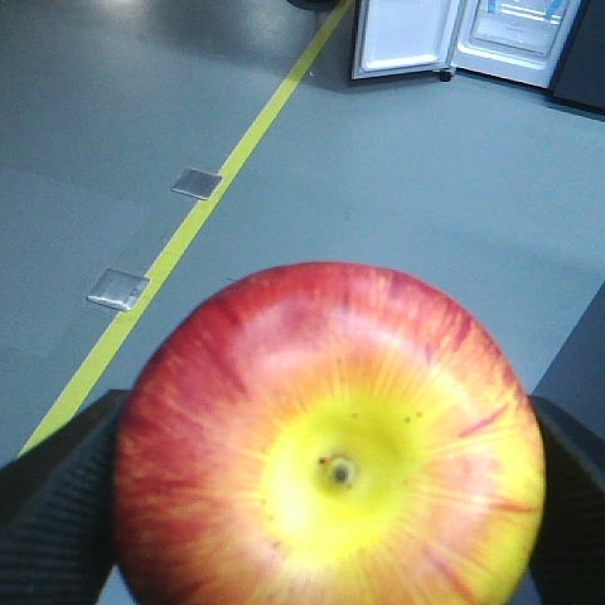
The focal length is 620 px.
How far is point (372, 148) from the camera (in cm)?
206.2
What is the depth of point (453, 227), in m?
1.840
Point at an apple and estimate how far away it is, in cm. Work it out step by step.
Pixel: (329, 441)
Endpoints: (117, 433), (538, 433)
Span in pixels = 538 - 117 = 421 px
Physical span ≈ 7.2 cm
Depth = focal length × physical span / span in pixels = 620 × 7.2 / 421 = 10.6 cm
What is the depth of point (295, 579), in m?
0.088
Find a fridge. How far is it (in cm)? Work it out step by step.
Pixel: (503, 38)
Endpoints: (354, 44), (564, 44)
Span in pixels = 564 - 354 = 210 px
Physical span ≈ 75.3 cm
Depth = focal length × physical span / span in pixels = 620 × 75.3 / 210 = 222.3 cm
